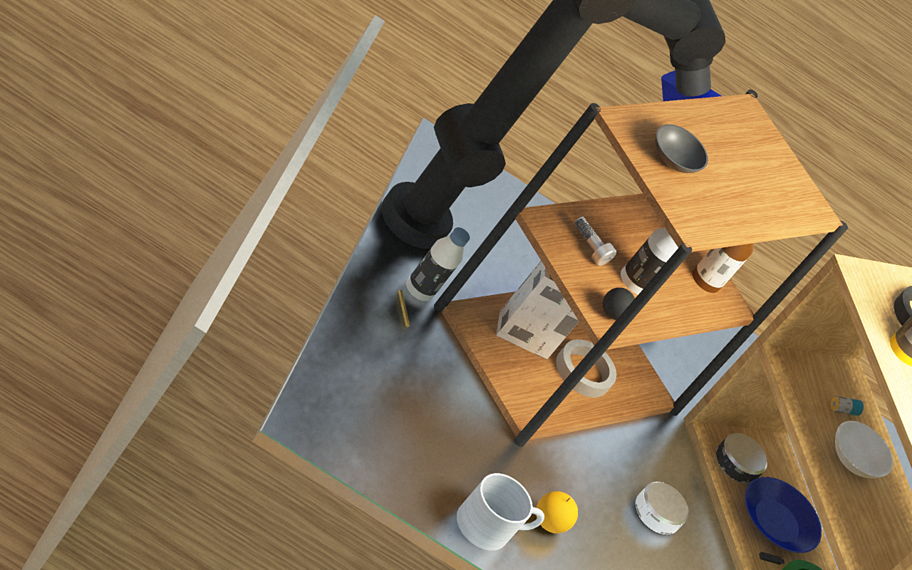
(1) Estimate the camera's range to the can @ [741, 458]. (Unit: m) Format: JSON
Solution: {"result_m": 4.50}
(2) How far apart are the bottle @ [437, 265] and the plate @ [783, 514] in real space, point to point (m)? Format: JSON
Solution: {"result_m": 0.72}
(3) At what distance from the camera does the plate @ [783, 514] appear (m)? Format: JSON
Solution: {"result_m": 4.51}
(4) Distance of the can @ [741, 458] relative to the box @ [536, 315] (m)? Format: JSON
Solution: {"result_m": 0.43}
